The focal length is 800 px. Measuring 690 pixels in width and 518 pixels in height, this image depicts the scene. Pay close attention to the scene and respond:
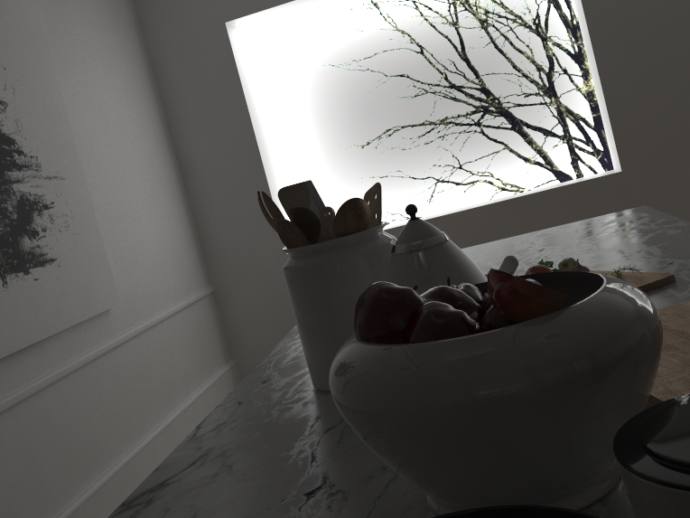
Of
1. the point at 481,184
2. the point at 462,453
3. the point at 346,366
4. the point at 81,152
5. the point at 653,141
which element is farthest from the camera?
the point at 481,184

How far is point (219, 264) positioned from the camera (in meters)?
4.34

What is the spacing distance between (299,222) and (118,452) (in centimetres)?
219

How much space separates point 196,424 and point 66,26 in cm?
186

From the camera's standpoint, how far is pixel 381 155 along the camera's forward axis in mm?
4524

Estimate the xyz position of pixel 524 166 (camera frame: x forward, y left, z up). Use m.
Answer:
(4.41, -0.98, 0.51)

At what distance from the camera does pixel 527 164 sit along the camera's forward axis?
440 cm

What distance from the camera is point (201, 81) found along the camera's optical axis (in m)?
4.21

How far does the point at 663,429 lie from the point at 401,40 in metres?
4.14

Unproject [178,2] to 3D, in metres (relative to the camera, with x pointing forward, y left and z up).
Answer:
(4.17, 0.88, 1.36)

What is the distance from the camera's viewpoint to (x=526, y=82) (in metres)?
4.34

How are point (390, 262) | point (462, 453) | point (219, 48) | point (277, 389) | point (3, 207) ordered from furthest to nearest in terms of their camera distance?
point (219, 48) > point (3, 207) > point (277, 389) > point (390, 262) > point (462, 453)

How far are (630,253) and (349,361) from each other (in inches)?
43.2

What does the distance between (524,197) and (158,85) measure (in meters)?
2.01

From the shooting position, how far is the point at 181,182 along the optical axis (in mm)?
4265

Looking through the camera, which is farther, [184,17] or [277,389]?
[184,17]

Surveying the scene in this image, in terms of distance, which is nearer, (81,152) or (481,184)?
(81,152)

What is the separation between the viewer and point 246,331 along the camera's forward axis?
4.37m

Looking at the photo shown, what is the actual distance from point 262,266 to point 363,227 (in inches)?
127

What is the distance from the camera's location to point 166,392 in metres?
3.52

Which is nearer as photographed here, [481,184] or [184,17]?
[184,17]

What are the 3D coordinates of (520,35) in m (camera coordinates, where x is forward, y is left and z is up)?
(4.31, -0.94, 1.20)

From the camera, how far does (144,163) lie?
12.7ft
